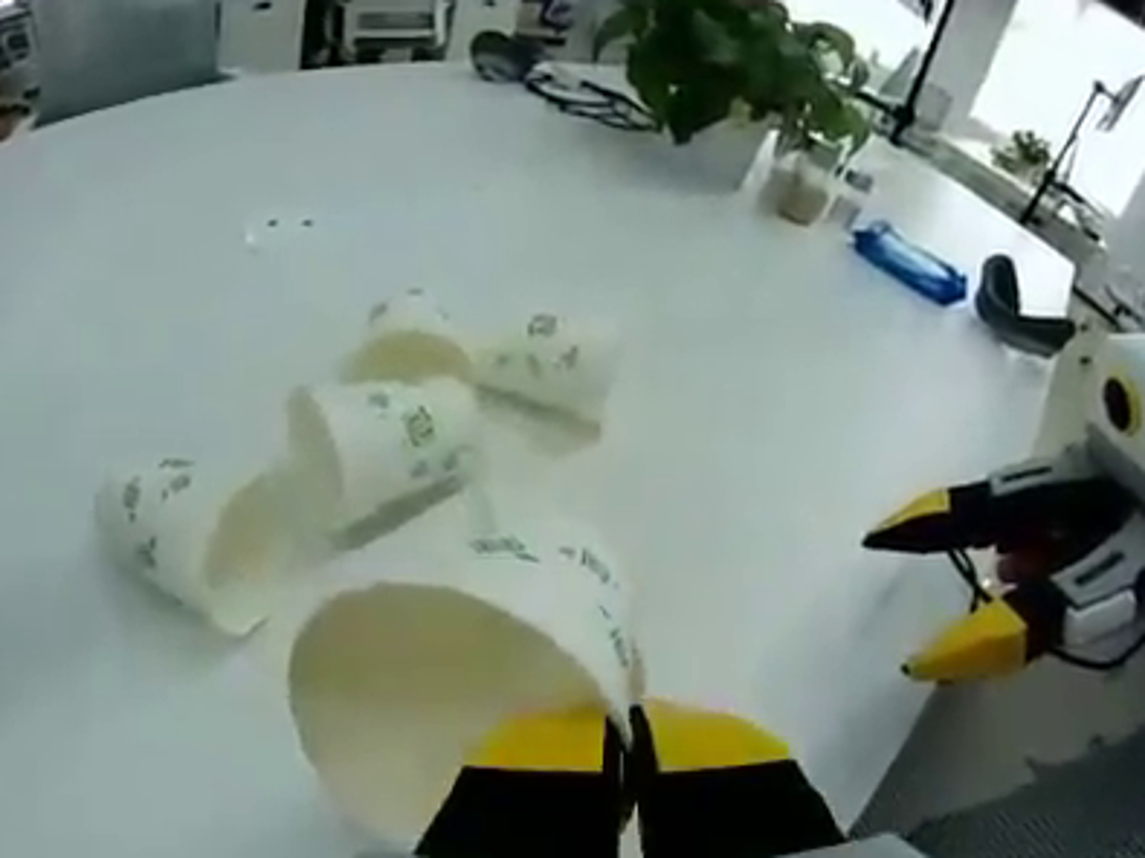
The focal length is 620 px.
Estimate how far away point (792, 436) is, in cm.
44.5
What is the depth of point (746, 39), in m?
0.651
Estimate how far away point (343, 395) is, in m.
0.267
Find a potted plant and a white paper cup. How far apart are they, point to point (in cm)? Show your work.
Potted plant: at (714, 56), depth ≈ 64.8 cm
White paper cup: at (549, 360), depth ≈ 35.5 cm
Offset in the image plane ≈ 43.7 cm
Depth offset = 64.8 - 35.5 = 29.3 cm
Total distance = √(offset in the image plane² + depth offset²) = √(43.7² + 29.3²) = 52.6 cm
